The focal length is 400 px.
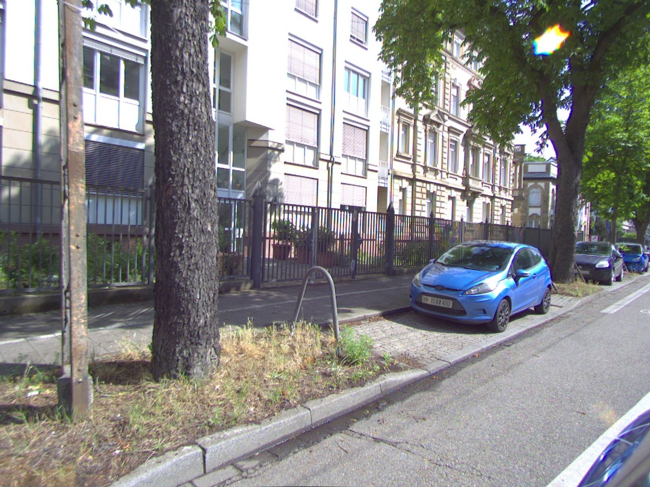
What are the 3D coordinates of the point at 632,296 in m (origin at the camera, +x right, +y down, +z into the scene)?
(8.61, 1.42, 11.81)

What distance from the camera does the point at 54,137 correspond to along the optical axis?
11.1 meters

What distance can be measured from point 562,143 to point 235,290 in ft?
32.3

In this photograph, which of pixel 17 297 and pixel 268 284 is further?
pixel 268 284

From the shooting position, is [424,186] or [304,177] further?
[424,186]

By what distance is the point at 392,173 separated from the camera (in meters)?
23.2

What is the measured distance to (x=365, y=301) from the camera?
8.20m

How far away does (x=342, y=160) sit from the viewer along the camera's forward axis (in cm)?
2004

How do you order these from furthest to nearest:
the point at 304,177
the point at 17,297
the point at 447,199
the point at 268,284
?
1. the point at 447,199
2. the point at 304,177
3. the point at 268,284
4. the point at 17,297

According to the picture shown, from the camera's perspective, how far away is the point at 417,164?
2501 cm

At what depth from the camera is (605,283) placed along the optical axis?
14300mm

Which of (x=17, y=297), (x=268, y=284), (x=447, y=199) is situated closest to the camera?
(x=17, y=297)

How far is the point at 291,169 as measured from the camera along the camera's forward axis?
17.6 m

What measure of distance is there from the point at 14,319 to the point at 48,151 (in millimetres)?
7268

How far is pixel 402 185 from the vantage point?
2415 cm

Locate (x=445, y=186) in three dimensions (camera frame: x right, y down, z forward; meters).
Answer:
(8.04, -3.72, 27.56)

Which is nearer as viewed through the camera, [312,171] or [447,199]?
[312,171]

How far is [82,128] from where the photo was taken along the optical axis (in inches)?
106

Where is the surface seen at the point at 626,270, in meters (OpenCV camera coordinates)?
(11.91, 1.03, 16.64)

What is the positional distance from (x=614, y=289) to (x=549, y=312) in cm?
611

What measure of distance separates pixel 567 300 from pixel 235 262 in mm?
8338

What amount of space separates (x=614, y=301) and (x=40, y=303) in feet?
41.6

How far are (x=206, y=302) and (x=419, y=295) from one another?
3.87 meters
